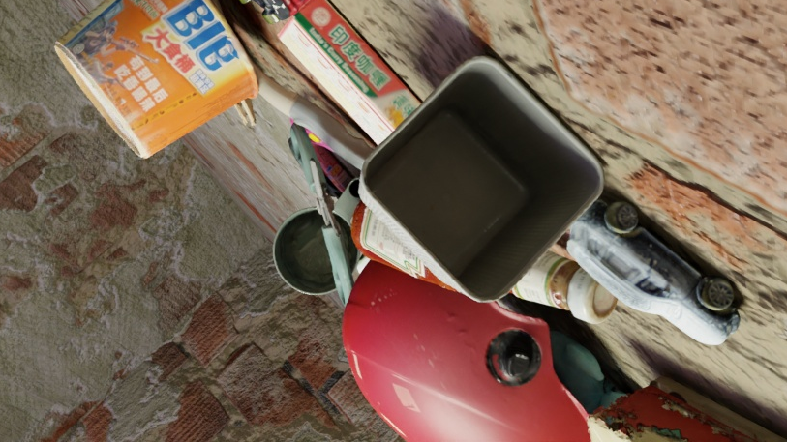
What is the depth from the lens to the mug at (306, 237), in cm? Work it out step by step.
Edges: (356, 196), (292, 288)
Real span across the line of sight: about 11.3 cm
Apparent span = sqrt((356 - 292)^2 + (288 - 196)^2) = 112 px
Focal length: about 890 px
Distance = focal length * real span / apparent span = 890 * 11.3 / 112 = 89.8 cm
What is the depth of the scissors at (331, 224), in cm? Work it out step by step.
Edges: (294, 123), (348, 298)
Real span across the line of sight: about 16.4 cm
Apparent span = sqrt((348 - 294)^2 + (298 - 123)^2) = 183 px
Distance = focal length * real span / apparent span = 890 * 16.4 / 183 = 79.8 cm
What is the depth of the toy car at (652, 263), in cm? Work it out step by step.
Edges: (579, 217), (728, 337)
Real span across the line of sight: about 9.3 cm
Apparent span = sqrt((728 - 579)^2 + (337 - 217)^2) = 191 px
Distance = focal length * real span / apparent span = 890 * 9.3 / 191 = 43.3 cm
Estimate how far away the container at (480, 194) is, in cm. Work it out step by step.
Edges: (410, 250), (550, 110)
Real span across the line of sight: about 10.4 cm
Apparent span = sqrt((550 - 410)^2 + (250 - 110)^2) = 198 px
Distance = focal length * real span / apparent span = 890 * 10.4 / 198 = 46.7 cm
